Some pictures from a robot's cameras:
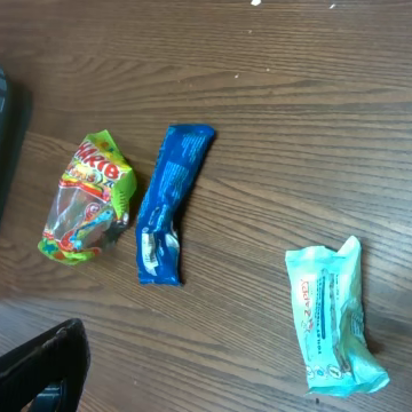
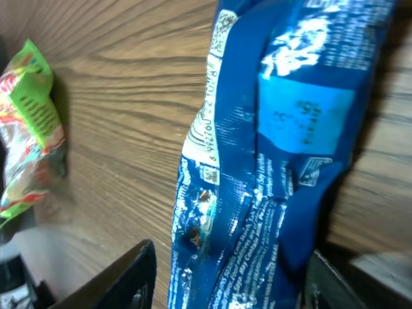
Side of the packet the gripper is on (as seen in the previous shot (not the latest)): left
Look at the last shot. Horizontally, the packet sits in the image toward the left.
